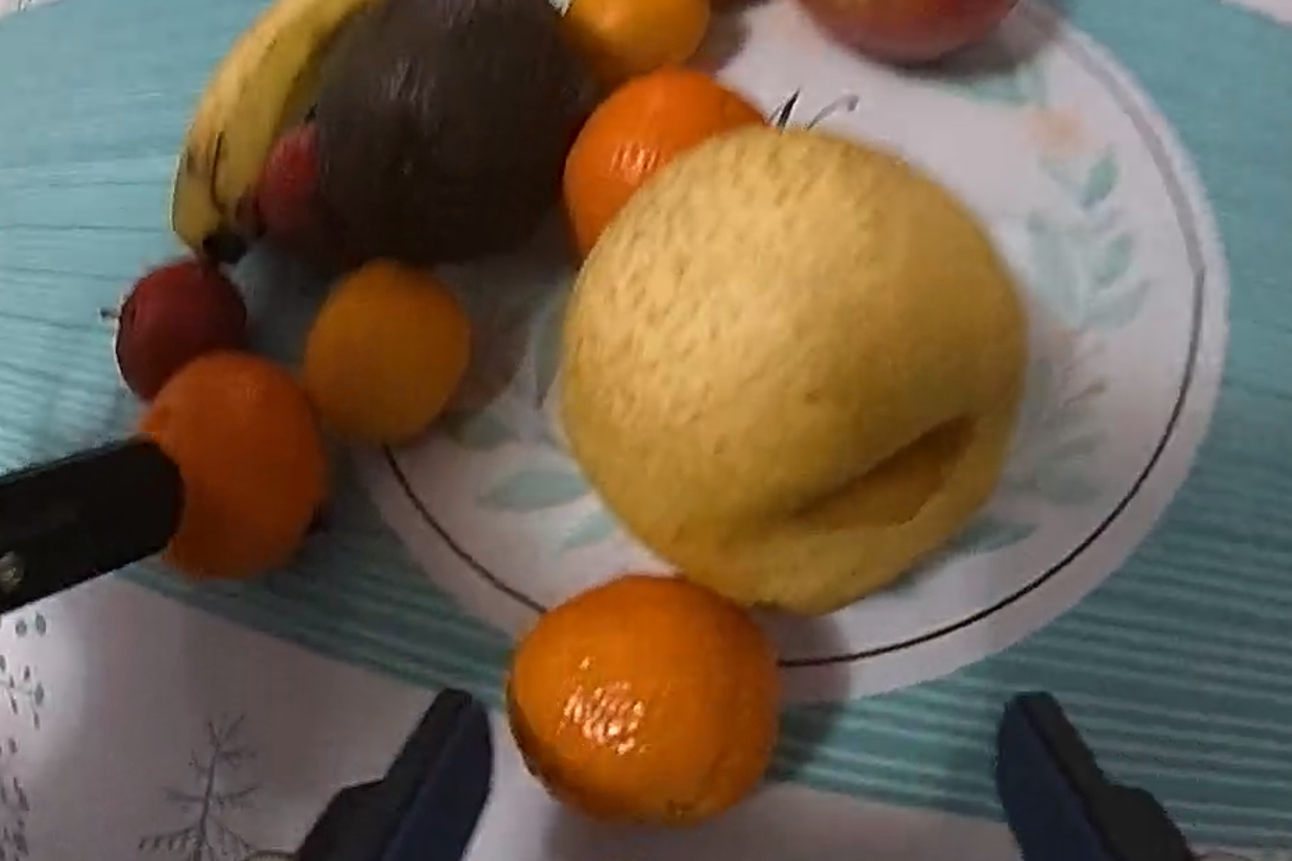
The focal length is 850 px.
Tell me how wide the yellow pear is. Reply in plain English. Looks like 6.0 cm.
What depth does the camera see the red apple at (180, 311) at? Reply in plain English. Around 15.2 cm.
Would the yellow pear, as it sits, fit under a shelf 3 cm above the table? No.
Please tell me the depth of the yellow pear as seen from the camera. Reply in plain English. The yellow pear sits about 9.0 cm away.
